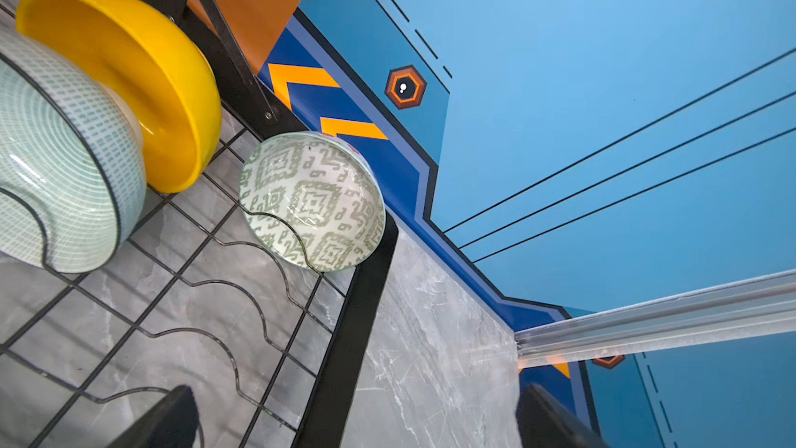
Q1. Which side of the image should the pale mint ringed bowl located at [24, 127] move toward to become horizontally centred?
A1. right

Q2. Direction check: does moving the grey-green geometric bowl located at [309, 179] to the dish rack located at [40, 387] mean going left or right in the image?
A2. left

Q3. would moving the gripper left put more distance between it and the yellow bowl located at [102, 28]? True or false?
A3. false

Q4. Relative to where the yellow bowl located at [102, 28] is, is the grey-green geometric bowl located at [309, 179] closer to the lens or farther from it?
A4. farther

Q5. On the screen, to get to the grey-green geometric bowl located at [309, 179], which vertical direction does the dish rack located at [40, 387] need to take?
A5. up

Q6. Answer farther or closer: relative to the camera, which way must the dish rack located at [40, 387] move to reach the grey-green geometric bowl located at [309, 179]?
A6. farther

Q7. In the picture, does the path from the pale mint ringed bowl located at [24, 127] to the dish rack located at [40, 387] go down or up?
A7. down

Q8. So to get the grey-green geometric bowl located at [309, 179] to the pale mint ringed bowl located at [24, 127], are we moving it closer to the camera or farther from the camera?
A8. closer

